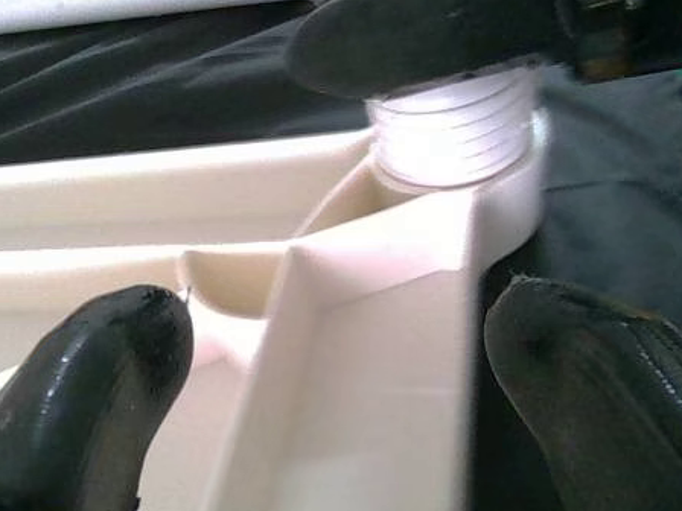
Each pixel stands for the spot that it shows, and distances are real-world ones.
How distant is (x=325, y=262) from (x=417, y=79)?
0.06m

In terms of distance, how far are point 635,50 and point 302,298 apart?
10.2cm

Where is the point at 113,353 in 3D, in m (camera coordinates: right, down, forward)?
(-0.027, 0.012, 0.071)

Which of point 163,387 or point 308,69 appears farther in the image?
point 308,69

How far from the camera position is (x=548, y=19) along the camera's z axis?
0.449 ft

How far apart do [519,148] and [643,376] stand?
0.408ft

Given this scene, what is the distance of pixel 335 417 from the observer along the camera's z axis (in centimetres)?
16.0

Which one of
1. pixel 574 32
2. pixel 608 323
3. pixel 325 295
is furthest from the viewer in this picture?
pixel 325 295

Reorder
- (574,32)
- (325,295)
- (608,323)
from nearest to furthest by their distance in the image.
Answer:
(608,323) < (574,32) < (325,295)

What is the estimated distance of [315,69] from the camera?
0.541 feet

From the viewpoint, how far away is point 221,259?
7.29 inches

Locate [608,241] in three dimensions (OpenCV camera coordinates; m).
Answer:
(0.083, -0.004, 0.200)

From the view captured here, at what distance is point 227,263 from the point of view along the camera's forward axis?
0.609 feet

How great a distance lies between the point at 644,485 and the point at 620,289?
13.0cm

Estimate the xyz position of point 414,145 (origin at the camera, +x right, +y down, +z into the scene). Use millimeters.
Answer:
(21, -32, 181)

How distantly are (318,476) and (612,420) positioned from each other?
0.09m

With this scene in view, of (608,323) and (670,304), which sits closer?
(608,323)

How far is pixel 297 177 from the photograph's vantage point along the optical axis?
22.7 centimetres

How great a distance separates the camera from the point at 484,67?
0.484ft

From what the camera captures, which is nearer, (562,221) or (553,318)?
(553,318)

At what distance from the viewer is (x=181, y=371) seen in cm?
9.4

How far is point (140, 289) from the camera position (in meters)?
0.09

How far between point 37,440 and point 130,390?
16mm
